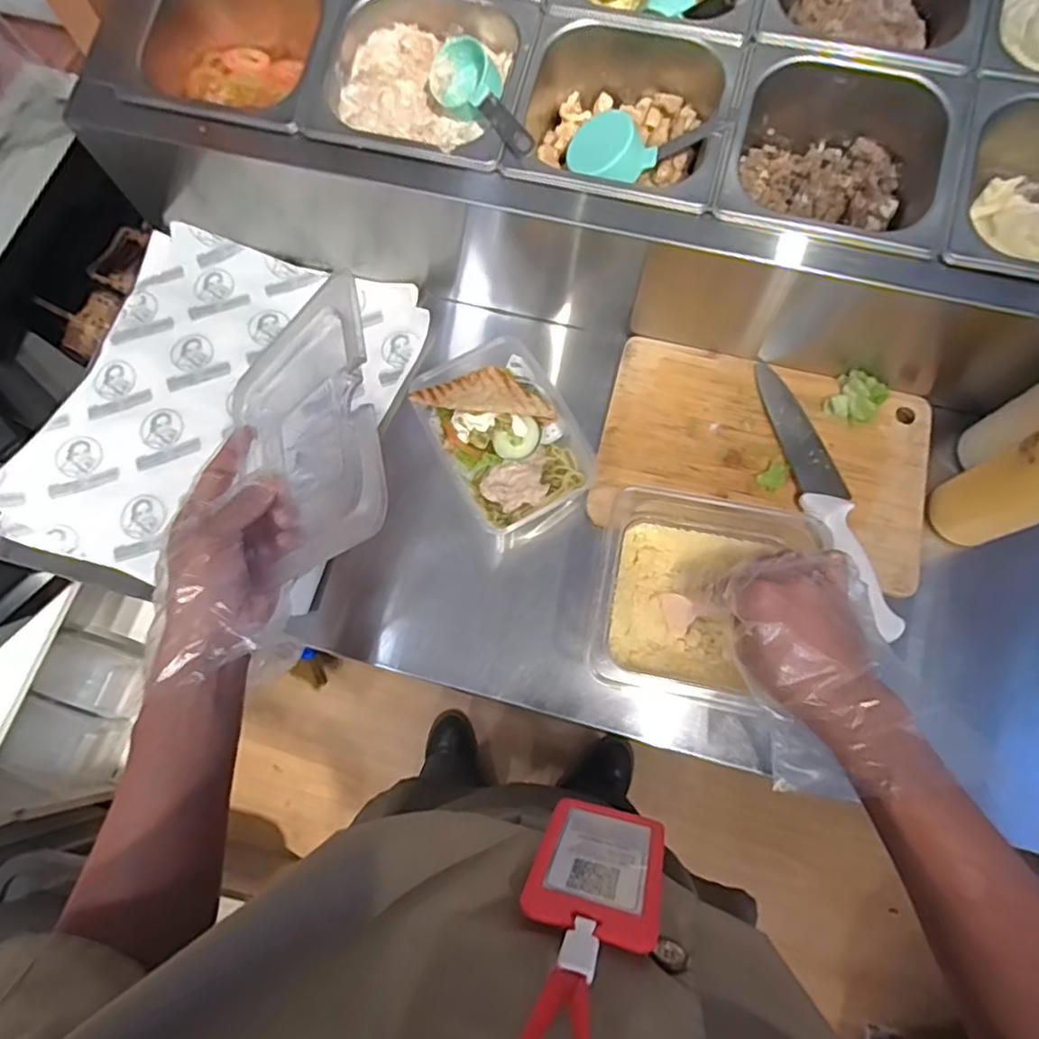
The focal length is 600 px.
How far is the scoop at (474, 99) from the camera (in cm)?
51.2
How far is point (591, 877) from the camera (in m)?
0.34
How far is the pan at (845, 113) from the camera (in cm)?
50.9
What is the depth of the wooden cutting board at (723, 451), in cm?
56.6
